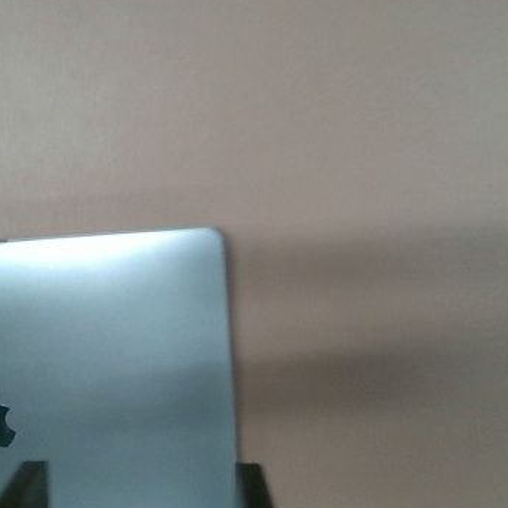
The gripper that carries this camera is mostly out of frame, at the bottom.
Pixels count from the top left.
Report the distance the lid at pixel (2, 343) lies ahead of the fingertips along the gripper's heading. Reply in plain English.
Approximately 18.0 centimetres.
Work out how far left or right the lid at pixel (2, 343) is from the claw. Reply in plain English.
9.6 centimetres left, roughly.
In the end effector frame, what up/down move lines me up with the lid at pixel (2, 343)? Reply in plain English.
0.5 centimetres up in the tool frame.
